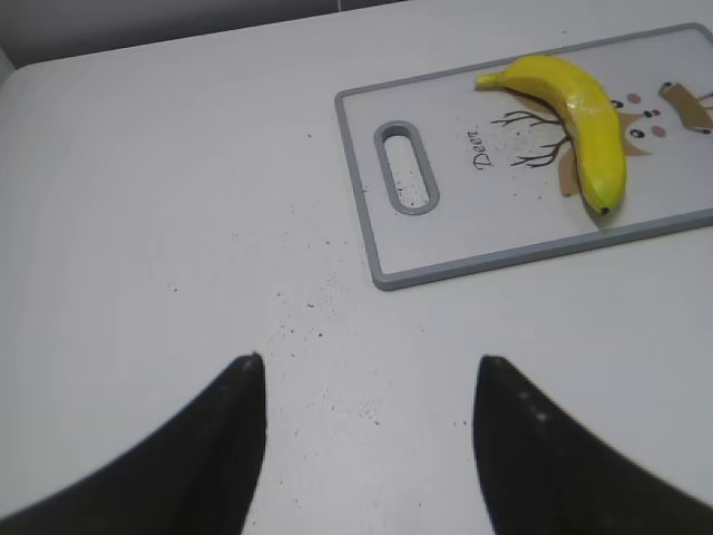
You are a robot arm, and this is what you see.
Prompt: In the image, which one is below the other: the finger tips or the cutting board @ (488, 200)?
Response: the finger tips

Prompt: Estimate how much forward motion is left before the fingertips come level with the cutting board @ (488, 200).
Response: roughly 12.6 in

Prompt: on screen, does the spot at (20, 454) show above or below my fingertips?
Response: below

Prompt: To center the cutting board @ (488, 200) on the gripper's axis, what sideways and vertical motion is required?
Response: right 3.8 in, down 1.6 in

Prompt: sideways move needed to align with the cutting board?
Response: right 3.8 in

